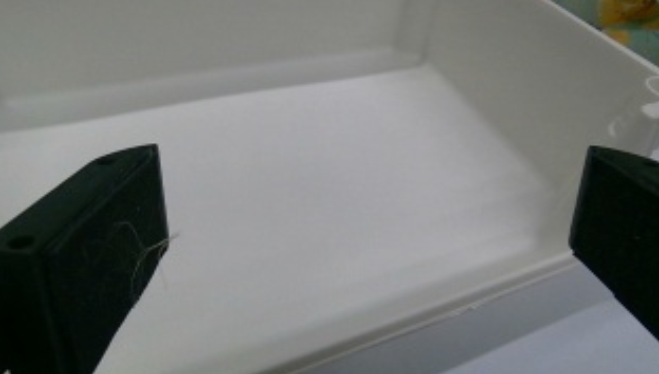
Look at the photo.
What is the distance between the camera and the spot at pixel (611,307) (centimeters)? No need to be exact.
Roughly 20 centimeters from the viewpoint.
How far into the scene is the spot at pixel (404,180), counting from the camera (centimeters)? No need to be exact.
Depth: 24 centimeters.
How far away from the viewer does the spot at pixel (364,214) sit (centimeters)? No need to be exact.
22 centimeters.
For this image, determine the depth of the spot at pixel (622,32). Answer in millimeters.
Roughly 320 millimeters from the viewpoint.
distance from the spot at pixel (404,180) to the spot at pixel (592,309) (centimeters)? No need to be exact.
Close to 10 centimeters.
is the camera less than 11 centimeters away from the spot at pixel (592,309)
no
